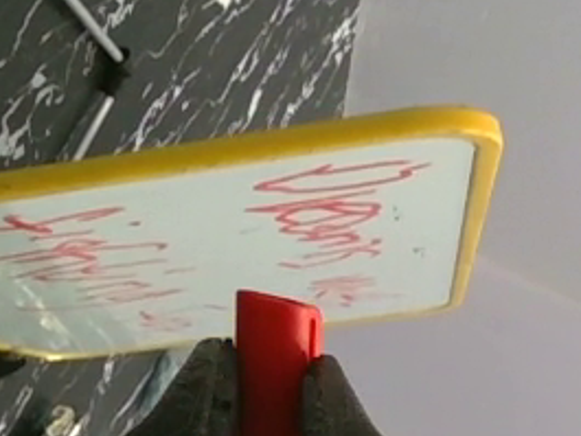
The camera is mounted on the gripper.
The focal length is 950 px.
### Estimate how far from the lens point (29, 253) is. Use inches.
9.9 inches

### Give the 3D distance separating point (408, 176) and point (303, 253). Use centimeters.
7.8 centimeters

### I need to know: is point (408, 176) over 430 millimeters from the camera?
nope

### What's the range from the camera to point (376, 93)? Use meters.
0.895 meters

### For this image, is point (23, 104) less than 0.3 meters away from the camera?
nope

